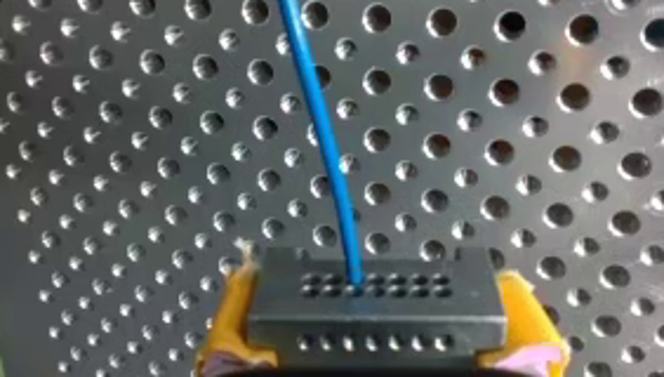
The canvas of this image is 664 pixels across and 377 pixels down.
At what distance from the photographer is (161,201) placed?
0.902 ft

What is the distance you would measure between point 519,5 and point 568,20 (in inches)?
0.57

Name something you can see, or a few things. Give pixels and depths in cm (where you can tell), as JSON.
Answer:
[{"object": "dark grey connector", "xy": [377, 302], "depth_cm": 11.0}, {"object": "blue cable", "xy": [307, 81]}]

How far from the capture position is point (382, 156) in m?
0.237

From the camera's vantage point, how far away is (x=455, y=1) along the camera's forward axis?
207 millimetres

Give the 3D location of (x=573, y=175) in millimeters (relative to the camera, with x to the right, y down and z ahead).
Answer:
(76, -4, 219)

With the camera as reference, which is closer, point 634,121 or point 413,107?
point 634,121

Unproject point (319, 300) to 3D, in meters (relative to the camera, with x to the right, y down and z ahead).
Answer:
(-0.002, 0.018, 0.112)

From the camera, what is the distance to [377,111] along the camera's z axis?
230 mm

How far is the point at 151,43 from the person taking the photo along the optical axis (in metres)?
0.245

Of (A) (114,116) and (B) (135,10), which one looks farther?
(A) (114,116)

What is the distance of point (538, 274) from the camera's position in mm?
238

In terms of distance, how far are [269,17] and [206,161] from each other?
0.061 meters

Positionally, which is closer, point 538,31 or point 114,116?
point 538,31

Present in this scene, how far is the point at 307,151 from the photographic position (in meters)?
0.244

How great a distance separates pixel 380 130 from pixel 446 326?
0.135 meters

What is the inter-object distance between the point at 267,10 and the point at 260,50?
0.013 meters

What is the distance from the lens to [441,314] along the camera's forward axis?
0.107 meters
